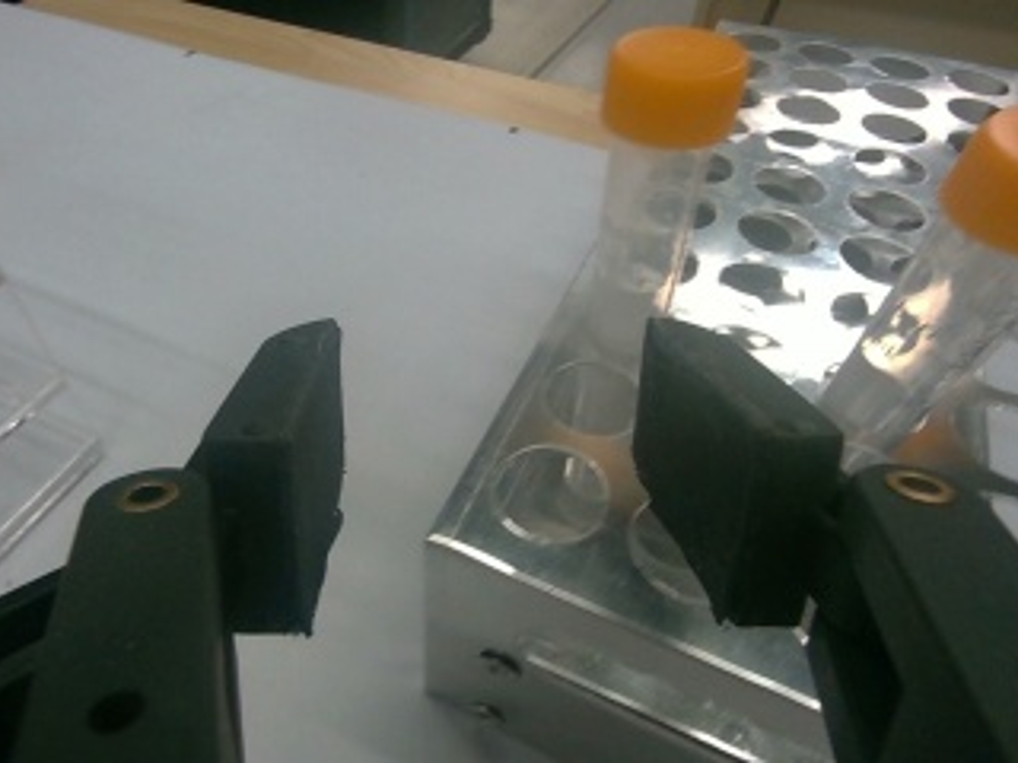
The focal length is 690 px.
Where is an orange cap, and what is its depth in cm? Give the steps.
Location: (679, 65)
Edge pixels: (609, 76), (738, 98)
Size in the image = sqrt((738 - 609)^2 + (98 - 76)^2) = 131 px
Real size: about 1.9 cm
Depth = focal length * real size / size in the image = 690 * 1.9 / 131 = 10.0 cm
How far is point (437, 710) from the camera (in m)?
0.160
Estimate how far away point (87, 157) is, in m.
0.315
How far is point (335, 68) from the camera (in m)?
0.427
